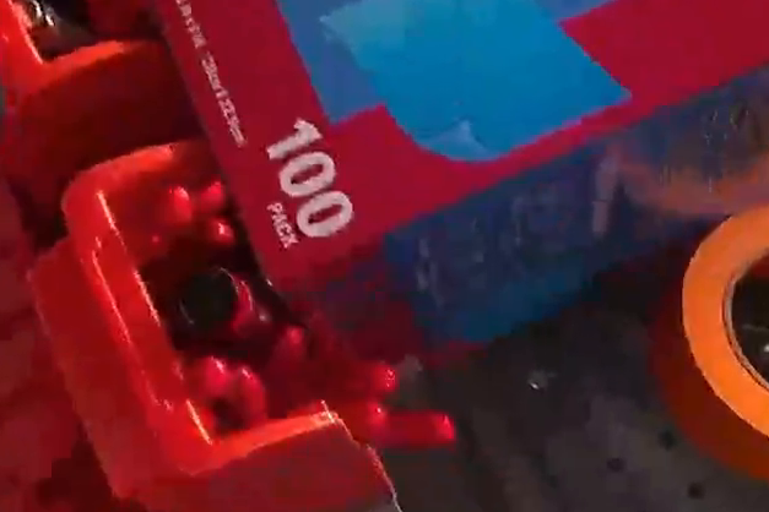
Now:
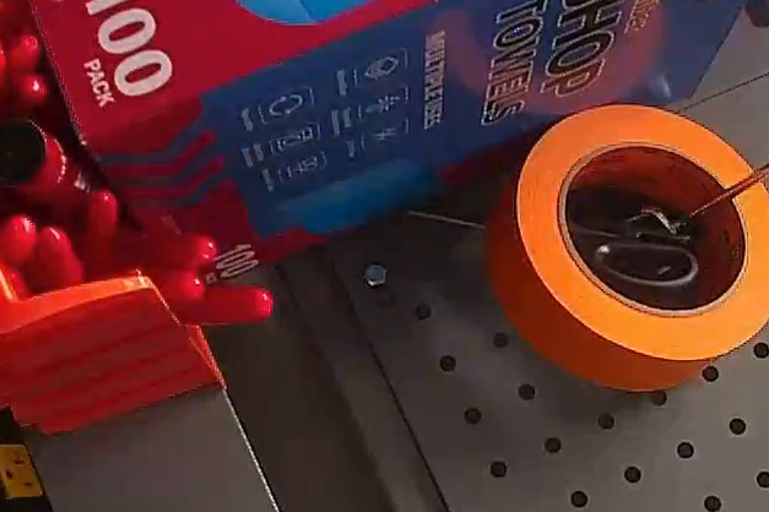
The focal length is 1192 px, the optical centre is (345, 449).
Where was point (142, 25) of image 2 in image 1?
[323, 167]
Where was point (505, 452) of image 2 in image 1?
out of view
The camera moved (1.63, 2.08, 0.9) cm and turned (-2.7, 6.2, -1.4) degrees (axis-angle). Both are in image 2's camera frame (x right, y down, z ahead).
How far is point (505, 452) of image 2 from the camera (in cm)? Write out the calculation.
Match in image 1: out of view, so can't triangulate
Depth by eye ≈ 50.4 cm
